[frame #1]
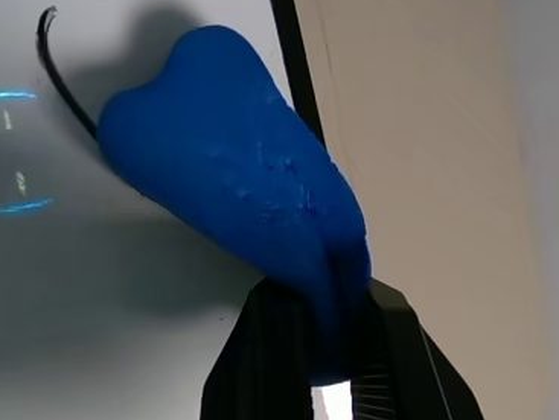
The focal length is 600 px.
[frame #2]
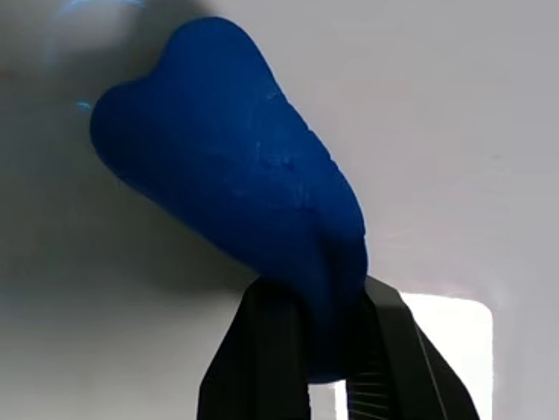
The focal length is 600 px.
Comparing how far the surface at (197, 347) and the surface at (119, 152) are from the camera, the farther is the surface at (197, 347).
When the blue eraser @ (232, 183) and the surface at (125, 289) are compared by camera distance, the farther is the surface at (125, 289).
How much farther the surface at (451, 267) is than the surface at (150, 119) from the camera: 7.9 centimeters.
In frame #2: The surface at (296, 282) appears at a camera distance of 11.8 centimeters.
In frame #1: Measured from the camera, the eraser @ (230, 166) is 11.7 centimeters away.
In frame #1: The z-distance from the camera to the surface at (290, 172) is 12.0 centimeters.
